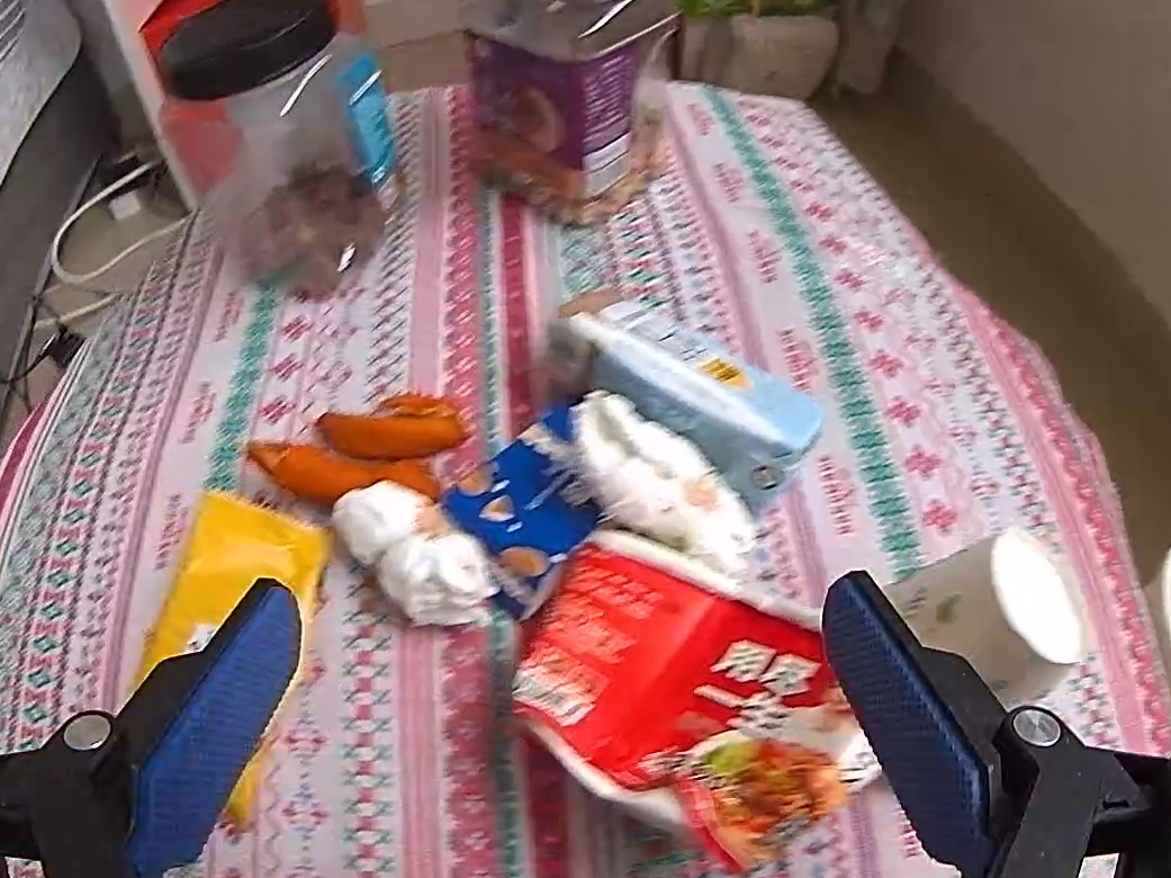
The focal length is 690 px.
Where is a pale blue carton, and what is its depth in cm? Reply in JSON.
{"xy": [690, 384], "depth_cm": 27.1}
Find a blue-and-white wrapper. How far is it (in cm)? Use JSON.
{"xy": [520, 513], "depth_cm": 27.4}
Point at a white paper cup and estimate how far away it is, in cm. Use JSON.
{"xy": [1003, 599], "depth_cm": 16.6}
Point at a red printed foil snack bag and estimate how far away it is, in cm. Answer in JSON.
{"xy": [666, 678], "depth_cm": 21.3}
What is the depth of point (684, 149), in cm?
43.3
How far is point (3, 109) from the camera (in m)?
0.602
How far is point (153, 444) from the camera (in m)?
0.321
